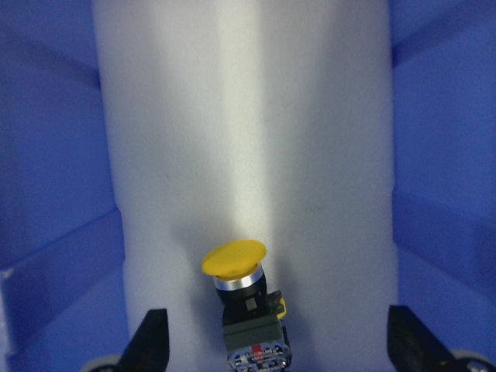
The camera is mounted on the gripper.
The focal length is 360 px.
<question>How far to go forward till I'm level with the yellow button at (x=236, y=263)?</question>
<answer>4.4 centimetres.</answer>
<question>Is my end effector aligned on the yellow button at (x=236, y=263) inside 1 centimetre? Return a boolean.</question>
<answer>False</answer>
